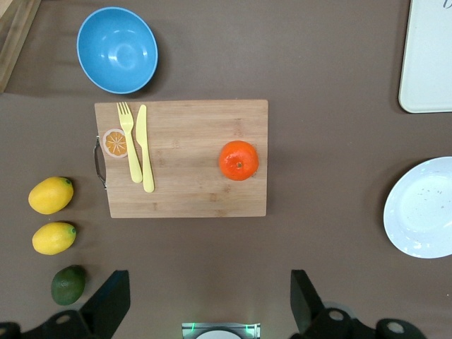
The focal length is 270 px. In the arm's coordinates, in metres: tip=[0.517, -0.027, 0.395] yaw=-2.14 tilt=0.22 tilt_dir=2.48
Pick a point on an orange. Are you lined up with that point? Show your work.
Orange: pixel (237, 160)
Spot straight below the gripper: (226, 149)
Gap right in the image ~ 0.021 m
Gap up in the image ~ -0.015 m
Image right, in the arm's axes = (cos(yaw), sin(yaw)) = (cos(-2.14), sin(-2.14)) = (-0.539, -0.842)
Image up, in the arm's axes = (-sin(yaw), cos(yaw)) = (0.842, -0.539)
Move = gap right * image right + gap up * image up = 0.021 * (-0.539, -0.842) + (-0.015) * (0.842, -0.539) = (-0.024, -0.010) m
Goal = tip + move = (0.517, -0.027) + (-0.024, -0.010) = (0.493, -0.037) m
Distance to move = sqrt((-0.024)**2 + (-0.010)**2) = 0.026 m
Lined up (within 0.02 m)? 0.026 >= 0.02, so no
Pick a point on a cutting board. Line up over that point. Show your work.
Cutting board: pixel (188, 132)
Spot straight below the gripper: (226, 149)
Gap right in the image ~ -0.072 m
Gap up in the image ~ 0.027 m
Image right, in the arm's axes = (cos(yaw), sin(yaw)) = (cos(-2.14), sin(-2.14)) = (-0.539, -0.842)
Image up, in the arm's axes = (-sin(yaw), cos(yaw)) = (0.842, -0.539)
Move = gap right * image right + gap up * image up = -0.072 * (-0.539, -0.842) + 0.027 * (0.842, -0.539) = (0.062, 0.046) m
Goal = tip + move = (0.517, -0.027) + (0.062, 0.046) = (0.579, 0.019) m
Distance to move = sqrt(0.062**2 + 0.046**2) = 0.077 m
Lined up before moving (within 0.02 m)? 0.077 >= 0.02, so no
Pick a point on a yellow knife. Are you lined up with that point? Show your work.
Yellow knife: pixel (142, 125)
Spot straight below the gripper: (226, 149)
Gap right in the image ~ -0.160 m
Gap up in the image ~ 0.042 m
Image right, in the arm's axes = (cos(yaw), sin(yaw)) = (cos(-2.14), sin(-2.14)) = (-0.539, -0.842)
Image up, in the arm's axes = (-sin(yaw), cos(yaw)) = (0.842, -0.539)
Move = gap right * image right + gap up * image up = -0.160 * (-0.539, -0.842) + 0.042 * (0.842, -0.539) = (0.122, 0.112) m
Goal = tip + move = (0.517, -0.027) + (0.122, 0.112) = (0.639, 0.085) m
Distance to move = sqrt(0.122**2 + 0.112**2) = 0.166 m
Lined up (within 0.02 m)? 0.166 >= 0.02, so no
